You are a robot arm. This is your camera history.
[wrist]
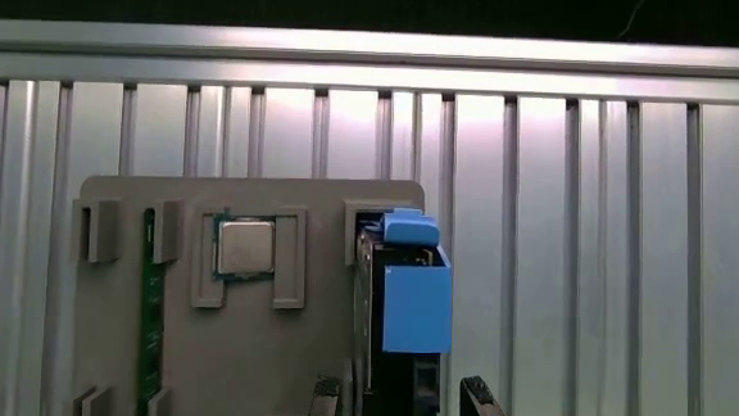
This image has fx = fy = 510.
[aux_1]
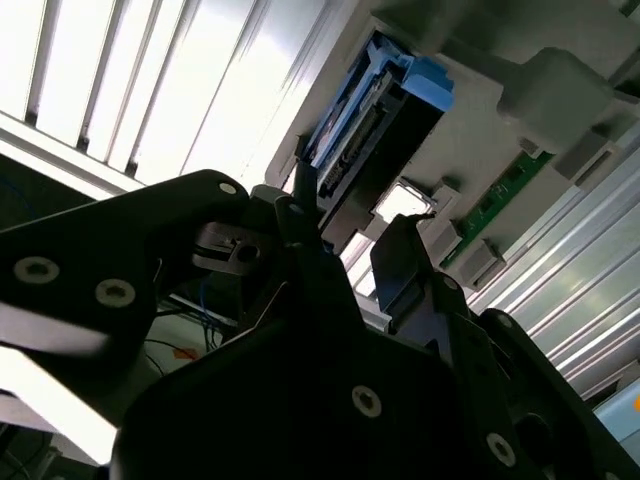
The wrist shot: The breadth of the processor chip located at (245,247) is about 3.0 centimeters.
